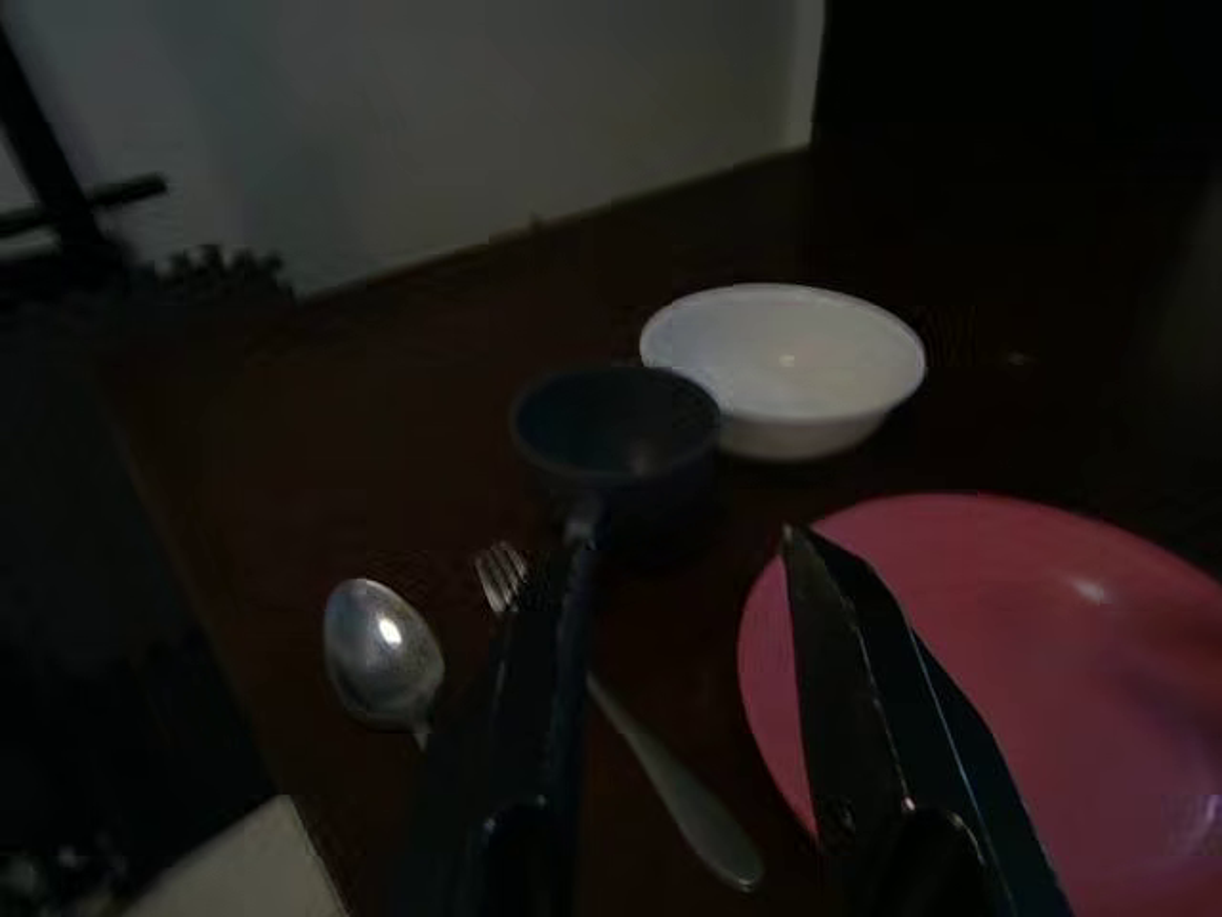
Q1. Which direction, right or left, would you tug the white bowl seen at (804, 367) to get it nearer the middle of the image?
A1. left

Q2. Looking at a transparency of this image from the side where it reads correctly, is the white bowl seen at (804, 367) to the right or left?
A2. right

